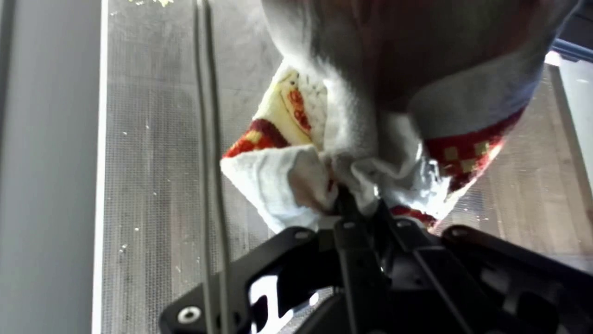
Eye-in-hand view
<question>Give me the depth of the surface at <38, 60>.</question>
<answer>41.0 centimetres</answer>
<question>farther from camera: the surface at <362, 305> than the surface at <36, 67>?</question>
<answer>no</answer>
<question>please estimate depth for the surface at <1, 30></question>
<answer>39.6 centimetres</answer>
